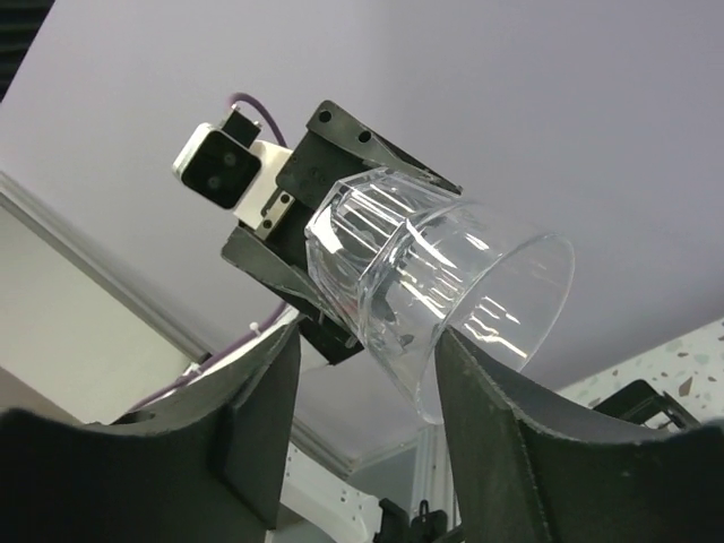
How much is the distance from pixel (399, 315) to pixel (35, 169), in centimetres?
roughly 80.7cm
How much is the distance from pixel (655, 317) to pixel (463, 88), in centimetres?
roughly 45.5cm
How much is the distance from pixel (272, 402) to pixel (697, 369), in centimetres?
roughly 67.8cm
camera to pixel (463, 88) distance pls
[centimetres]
roughly 55.0cm
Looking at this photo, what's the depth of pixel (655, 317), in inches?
roughly 26.7in
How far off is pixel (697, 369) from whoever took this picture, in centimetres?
roughly 59.1cm
